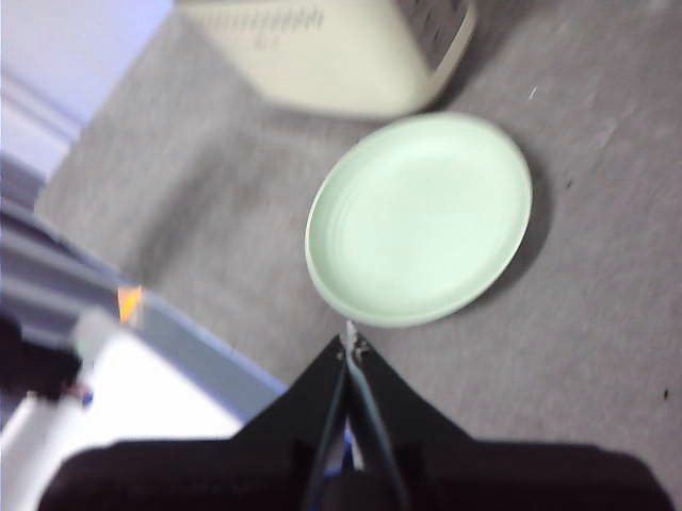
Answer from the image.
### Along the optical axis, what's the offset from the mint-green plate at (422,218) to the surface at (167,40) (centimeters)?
37.6

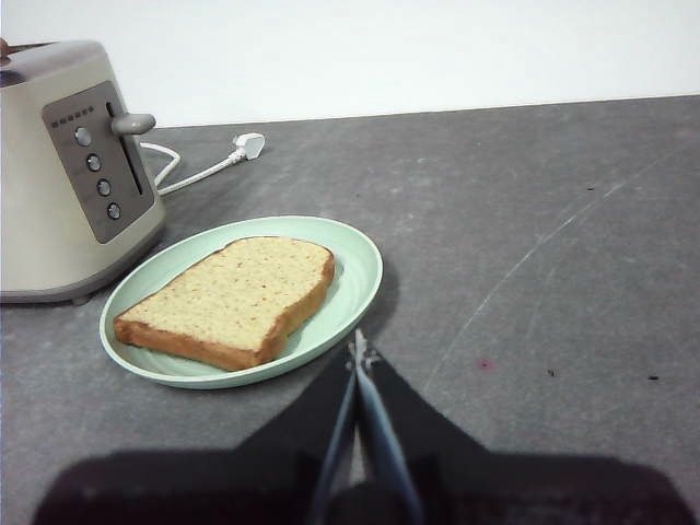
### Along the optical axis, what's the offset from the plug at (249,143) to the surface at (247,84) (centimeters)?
10.0

